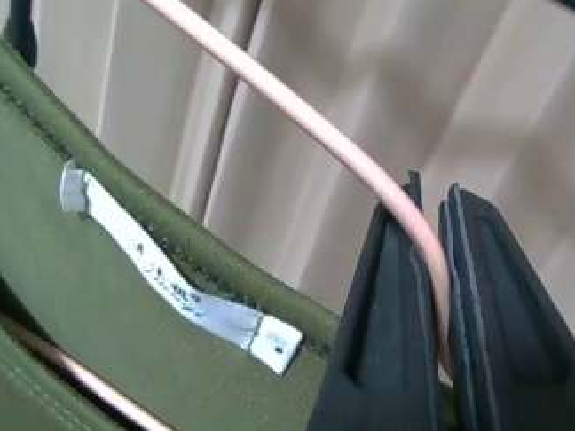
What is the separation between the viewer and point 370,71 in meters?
0.62

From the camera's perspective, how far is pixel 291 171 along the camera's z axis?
75.8 cm

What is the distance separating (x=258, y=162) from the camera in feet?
2.52

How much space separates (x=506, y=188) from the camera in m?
0.60

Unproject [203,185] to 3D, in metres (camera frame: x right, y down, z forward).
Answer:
(-0.108, -0.040, 0.824)

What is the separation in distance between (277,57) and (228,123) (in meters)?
0.12

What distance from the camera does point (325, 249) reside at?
80.2 centimetres

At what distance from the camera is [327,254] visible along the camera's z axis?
0.81 m

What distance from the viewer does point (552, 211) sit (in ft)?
1.90

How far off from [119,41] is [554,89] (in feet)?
1.68

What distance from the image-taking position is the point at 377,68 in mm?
616

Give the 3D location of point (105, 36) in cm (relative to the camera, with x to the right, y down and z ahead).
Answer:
(-21.6, -21.9, 76.8)

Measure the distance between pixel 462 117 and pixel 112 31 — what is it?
43.8 centimetres

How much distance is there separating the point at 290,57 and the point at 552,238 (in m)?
0.35

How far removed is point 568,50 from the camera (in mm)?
513

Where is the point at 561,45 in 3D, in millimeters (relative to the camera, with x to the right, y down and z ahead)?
(257, -161, 514)
